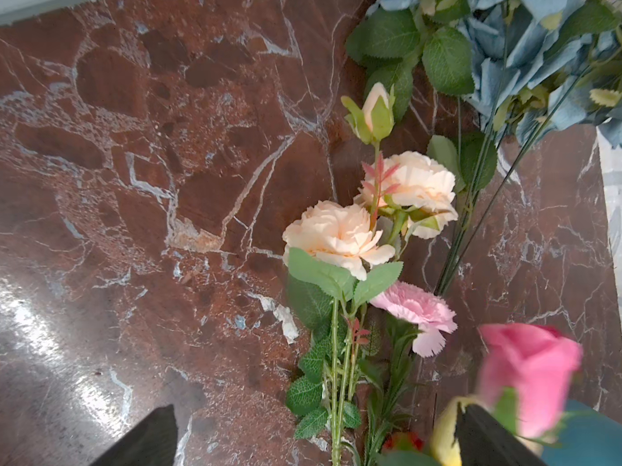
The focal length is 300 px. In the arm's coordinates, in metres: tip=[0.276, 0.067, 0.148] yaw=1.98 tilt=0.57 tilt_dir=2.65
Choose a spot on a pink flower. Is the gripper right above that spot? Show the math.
Pink flower: at (415, 306)
Going straight down, the gripper lands at: (230, 304)
Gap right in the picture ≈ 0.127 m
Gap up in the picture ≈ -0.005 m
Picture right, in the arm's axes = (cos(yaw), sin(yaw)) = (cos(1.98), sin(1.98)) = (-0.398, 0.917)
Picture up, in the arm's axes = (-sin(yaw), cos(yaw)) = (-0.917, -0.398)
Move = gap right × picture right + gap up × picture up = 0.127 × (-0.398, 0.917) + (-0.005) × (-0.917, -0.398) = (-0.046, 0.118) m
Goal = tip + move = (0.276, 0.067) + (-0.046, 0.118) = (0.230, 0.185) m
Distance to move = √((-0.046)² + 0.118²) = 0.127 m
Lined up (within 0.02 m)? 0.127 ≥ 0.02, so no
